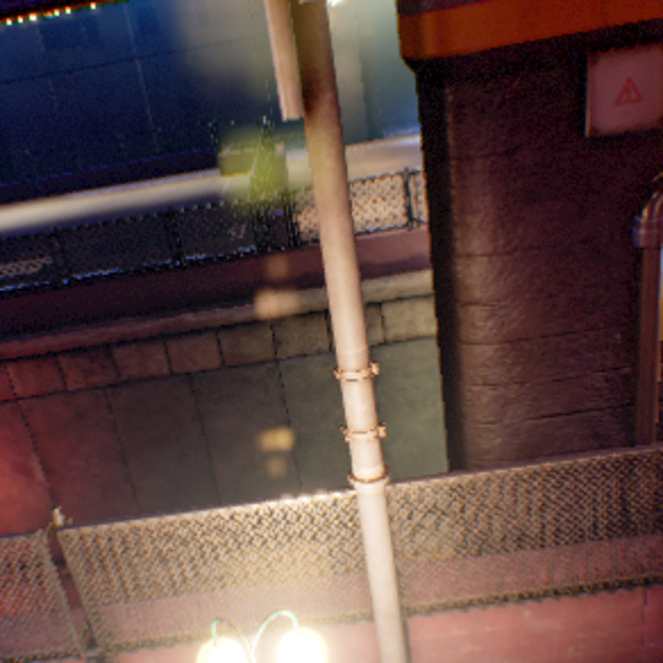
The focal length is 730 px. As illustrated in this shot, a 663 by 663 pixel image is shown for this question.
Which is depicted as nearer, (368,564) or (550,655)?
(368,564)

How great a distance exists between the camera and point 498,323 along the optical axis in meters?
6.42

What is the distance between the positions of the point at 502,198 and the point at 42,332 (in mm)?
12480

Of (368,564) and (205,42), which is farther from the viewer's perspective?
(205,42)

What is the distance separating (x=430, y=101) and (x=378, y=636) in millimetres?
4332

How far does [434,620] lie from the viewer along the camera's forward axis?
18.5ft

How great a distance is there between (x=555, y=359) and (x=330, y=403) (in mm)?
10419

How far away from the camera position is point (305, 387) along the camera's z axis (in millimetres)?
16479

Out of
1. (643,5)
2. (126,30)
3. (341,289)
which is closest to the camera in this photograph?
(341,289)

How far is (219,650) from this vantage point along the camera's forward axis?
12.6 feet

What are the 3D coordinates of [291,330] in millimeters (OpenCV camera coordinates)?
(-928, 33, 15945)

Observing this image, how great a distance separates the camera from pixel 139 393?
16264mm

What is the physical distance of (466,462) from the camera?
7.09m

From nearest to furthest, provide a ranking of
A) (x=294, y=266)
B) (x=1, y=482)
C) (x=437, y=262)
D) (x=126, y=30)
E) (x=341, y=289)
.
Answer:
(x=341, y=289) → (x=437, y=262) → (x=294, y=266) → (x=1, y=482) → (x=126, y=30)

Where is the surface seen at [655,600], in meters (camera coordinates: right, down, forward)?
(2.47, 2.10, 5.68)

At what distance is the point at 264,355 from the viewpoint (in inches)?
634

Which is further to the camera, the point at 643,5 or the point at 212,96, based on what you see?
the point at 212,96

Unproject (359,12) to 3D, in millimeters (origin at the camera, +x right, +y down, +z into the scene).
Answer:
(1113, -14228, 34089)

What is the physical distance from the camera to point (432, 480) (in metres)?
4.91

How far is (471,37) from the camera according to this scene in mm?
5559

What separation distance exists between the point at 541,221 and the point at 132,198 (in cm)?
2790

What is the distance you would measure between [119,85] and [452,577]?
44.9 meters

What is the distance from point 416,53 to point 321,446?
12.2 meters
